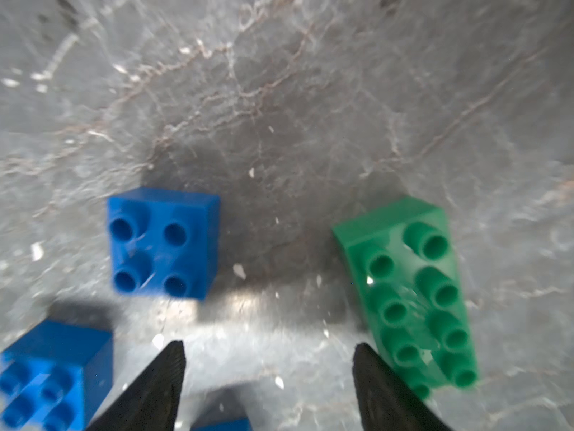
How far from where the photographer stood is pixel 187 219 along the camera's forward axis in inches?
2.85

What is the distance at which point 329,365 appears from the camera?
11.3cm

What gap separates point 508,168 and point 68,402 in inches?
7.36

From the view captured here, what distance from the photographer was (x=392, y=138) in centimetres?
8.9

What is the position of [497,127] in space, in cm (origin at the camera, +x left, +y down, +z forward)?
(-7.3, -2.9, 8.9)

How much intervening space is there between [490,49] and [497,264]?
74 mm

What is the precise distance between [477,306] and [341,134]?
8.9 centimetres

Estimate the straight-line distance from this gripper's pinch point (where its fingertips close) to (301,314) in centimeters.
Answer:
1.9

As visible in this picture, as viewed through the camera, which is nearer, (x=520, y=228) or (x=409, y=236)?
(x=409, y=236)

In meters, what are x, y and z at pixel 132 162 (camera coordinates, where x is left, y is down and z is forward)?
(0.058, -0.019, 0.087)

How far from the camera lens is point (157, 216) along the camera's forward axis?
2.87 inches

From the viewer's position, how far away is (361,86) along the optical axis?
0.277ft

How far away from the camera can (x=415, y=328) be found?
3.28 inches

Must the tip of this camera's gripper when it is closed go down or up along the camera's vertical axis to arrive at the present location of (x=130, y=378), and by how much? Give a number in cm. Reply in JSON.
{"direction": "down", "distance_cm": 2.2}

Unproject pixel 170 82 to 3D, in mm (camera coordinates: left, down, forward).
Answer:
(41, -43, 81)

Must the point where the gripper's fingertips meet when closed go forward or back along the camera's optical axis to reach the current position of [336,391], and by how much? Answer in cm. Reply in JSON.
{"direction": "forward", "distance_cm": 2.2}

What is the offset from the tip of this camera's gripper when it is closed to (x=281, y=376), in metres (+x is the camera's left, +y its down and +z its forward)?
(-0.003, 0.020, 0.019)

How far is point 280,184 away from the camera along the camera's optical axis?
0.300 feet

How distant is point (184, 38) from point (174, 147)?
33 millimetres

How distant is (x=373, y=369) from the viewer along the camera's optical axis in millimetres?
80

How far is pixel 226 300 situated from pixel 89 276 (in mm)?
60

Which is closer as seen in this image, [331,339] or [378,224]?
[378,224]

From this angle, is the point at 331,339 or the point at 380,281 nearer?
the point at 380,281

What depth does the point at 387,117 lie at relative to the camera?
87mm
